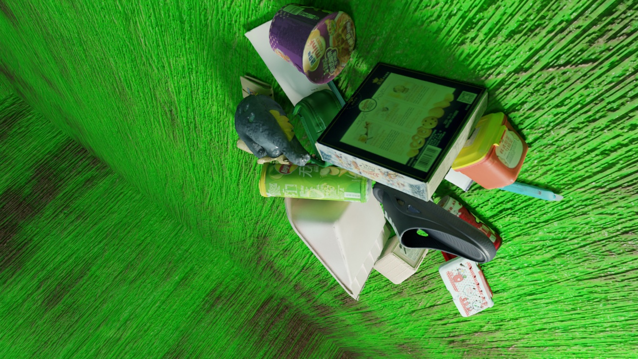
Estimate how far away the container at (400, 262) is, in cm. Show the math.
Endpoints: (415, 248), (394, 284)
Real span ≈ 10.1 cm
Span in pixels = √((415 − 394)² + (284 − 248)²) = 42 px
Focal length ≈ 460 px
Distance from the camera = focal length × real span / span in pixels = 460 × 10.1 / 42 = 110.6 cm
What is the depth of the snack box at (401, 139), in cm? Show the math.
Endpoints: (347, 101), (462, 148)
Real span ≈ 17.9 cm
Span in pixels = √((462 − 347)² + (148 − 101)²) = 124 px
Distance from the camera = focal length × real span / span in pixels = 460 × 17.9 / 124 = 66.4 cm
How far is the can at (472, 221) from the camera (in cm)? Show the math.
Endpoints: (441, 198), (501, 244)
Real span ≈ 14.4 cm
Span in pixels = √((501 − 441)² + (244 − 198)²) = 76 px
Distance from the camera = focal length × real span / span in pixels = 460 × 14.4 / 76 = 87.2 cm
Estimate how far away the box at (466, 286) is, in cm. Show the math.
Endpoints: (453, 258), (479, 312)
Real span ≈ 13.4 cm
Span in pixels = √((479 − 453)² + (312 − 258)²) = 60 px
Distance from the camera = focal length × real span / span in pixels = 460 × 13.4 / 60 = 102.7 cm
